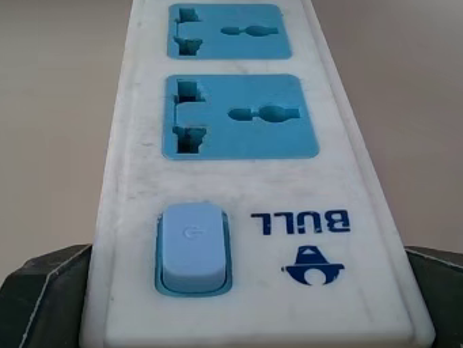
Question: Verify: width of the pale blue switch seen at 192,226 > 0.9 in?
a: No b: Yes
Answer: a

